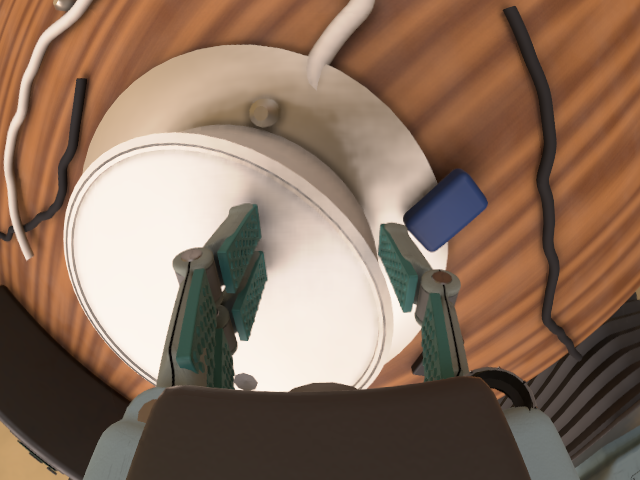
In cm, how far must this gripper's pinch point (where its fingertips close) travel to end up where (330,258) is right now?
2.3

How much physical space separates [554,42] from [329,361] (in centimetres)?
31.3

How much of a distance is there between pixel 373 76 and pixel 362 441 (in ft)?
0.689

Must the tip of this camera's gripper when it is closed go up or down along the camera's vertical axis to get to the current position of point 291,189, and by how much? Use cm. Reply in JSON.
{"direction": "up", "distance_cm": 3.2}

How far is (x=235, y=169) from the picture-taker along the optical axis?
0.136m

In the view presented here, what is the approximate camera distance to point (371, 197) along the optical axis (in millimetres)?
210

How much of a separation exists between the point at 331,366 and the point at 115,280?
0.176 m

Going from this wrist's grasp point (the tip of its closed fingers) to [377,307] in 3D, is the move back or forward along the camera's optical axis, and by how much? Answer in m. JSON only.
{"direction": "forward", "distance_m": 0.031}

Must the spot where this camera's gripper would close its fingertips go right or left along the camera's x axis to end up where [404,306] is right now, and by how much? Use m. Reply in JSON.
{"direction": "right", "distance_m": 0.032}

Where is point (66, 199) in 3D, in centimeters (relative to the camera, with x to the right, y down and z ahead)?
(-29.8, -4.8, 24.6)

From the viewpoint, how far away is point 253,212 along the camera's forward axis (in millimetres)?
131

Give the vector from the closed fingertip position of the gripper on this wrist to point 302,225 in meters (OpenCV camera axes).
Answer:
(-0.009, -0.016, 0.015)

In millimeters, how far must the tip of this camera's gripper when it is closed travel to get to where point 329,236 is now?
20

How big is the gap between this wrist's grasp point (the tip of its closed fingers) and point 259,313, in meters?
0.072

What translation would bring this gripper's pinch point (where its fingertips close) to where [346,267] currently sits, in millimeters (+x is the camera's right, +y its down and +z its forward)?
(14, 7, 24)

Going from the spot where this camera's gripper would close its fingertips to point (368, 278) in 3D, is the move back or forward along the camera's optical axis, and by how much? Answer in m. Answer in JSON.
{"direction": "forward", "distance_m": 0.022}

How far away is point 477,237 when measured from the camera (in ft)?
0.746

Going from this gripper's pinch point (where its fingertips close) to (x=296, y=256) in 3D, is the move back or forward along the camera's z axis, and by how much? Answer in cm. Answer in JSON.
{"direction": "forward", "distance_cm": 2.4}

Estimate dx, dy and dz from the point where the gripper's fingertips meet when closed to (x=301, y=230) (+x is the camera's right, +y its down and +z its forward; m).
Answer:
(-0.010, -0.013, 0.016)

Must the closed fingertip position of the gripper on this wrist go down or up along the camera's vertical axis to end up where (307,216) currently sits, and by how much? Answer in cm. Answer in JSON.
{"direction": "up", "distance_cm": 2.0}
